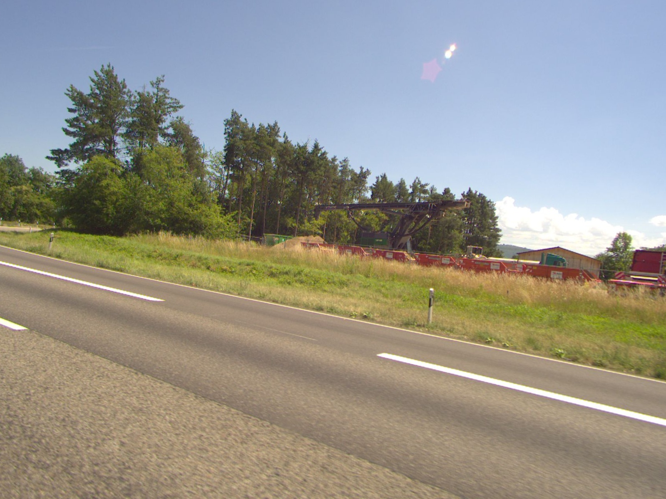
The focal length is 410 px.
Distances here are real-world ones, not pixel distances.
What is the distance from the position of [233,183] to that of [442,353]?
53786 millimetres

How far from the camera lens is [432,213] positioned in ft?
141

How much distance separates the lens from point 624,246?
8079 cm

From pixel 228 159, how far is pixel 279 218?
41.4 ft

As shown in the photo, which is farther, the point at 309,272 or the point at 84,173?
the point at 84,173

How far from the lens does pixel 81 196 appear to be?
4148cm

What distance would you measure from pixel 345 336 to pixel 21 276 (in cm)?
942

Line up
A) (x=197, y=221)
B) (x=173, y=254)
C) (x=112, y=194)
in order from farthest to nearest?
1. (x=112, y=194)
2. (x=197, y=221)
3. (x=173, y=254)

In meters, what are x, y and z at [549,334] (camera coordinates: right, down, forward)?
(6.38, 2.43, 12.26)

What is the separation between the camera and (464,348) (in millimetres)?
8959

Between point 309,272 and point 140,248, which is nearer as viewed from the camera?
point 309,272

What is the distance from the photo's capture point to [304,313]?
1131 centimetres

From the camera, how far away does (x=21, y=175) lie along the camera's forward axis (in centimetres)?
7366

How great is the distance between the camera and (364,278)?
2116 cm

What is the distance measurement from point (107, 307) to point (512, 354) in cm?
865

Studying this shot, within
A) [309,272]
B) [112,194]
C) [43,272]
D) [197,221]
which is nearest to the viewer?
[43,272]

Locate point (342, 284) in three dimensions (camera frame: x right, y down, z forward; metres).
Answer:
(0.44, 1.55, 18.81)

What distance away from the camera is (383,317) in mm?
11868

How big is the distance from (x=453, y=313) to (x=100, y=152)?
142 ft

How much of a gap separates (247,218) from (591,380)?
5670 centimetres

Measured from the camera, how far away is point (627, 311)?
15828mm

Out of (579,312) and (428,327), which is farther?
(579,312)

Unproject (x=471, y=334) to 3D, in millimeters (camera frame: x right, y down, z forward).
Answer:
(3654, 2165, 10899)
